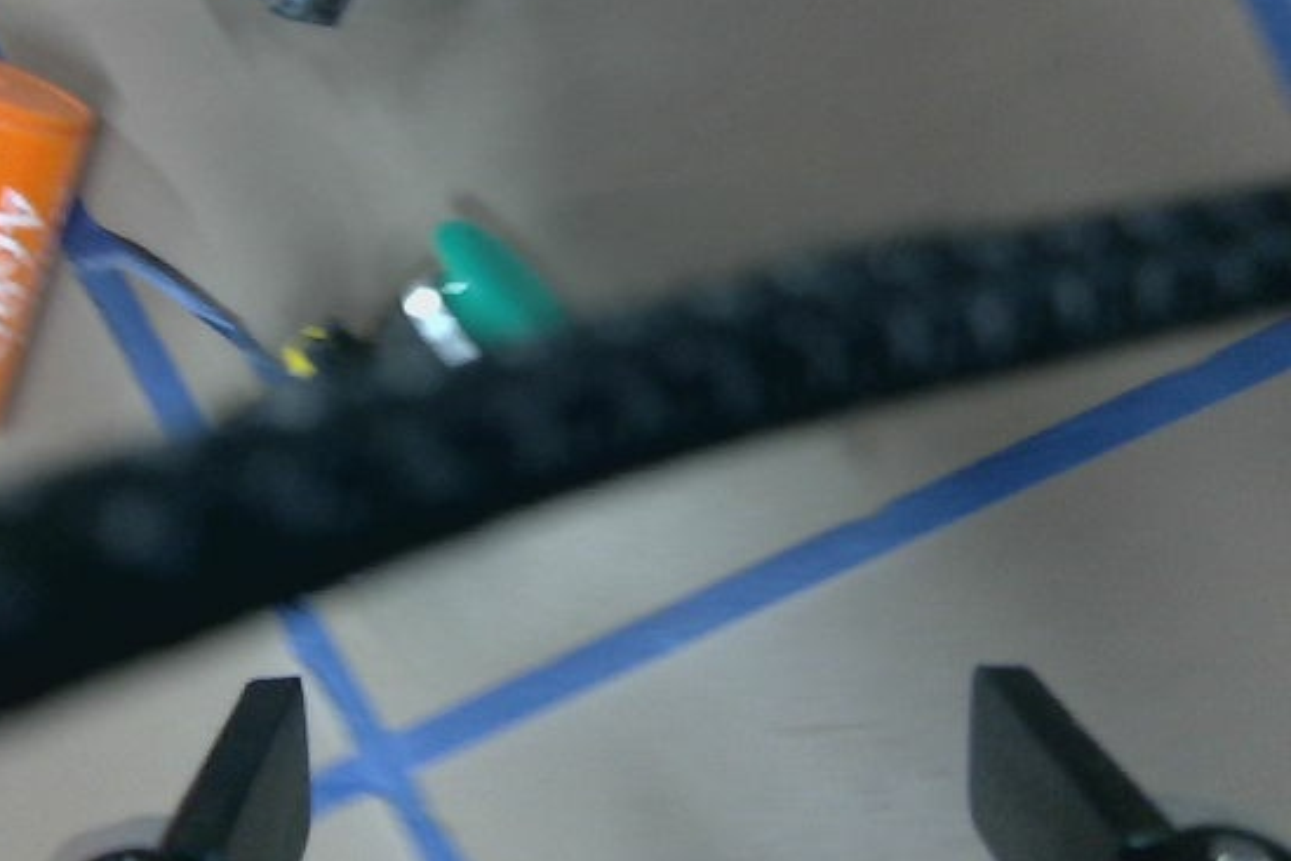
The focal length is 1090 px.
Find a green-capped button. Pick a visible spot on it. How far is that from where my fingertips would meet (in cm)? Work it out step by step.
Where the fingertips would meet: pixel (629, 696), depth ≈ 16.0 cm
Green-capped button: pixel (499, 299), depth ≈ 20.7 cm
Forward = object depth − fingertip depth = 20.7 − 16.0 = 4.7 cm
Right of the fingertips ≈ -2.1 cm
Down from the fingertips ≈ -5.9 cm
Total distance = √(forward² + right² + down²) = √(4.7² + (-2.1)² + (-5.9)²) = 7.8 cm
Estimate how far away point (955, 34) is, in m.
0.20
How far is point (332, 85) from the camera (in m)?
0.20
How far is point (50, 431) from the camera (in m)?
0.22
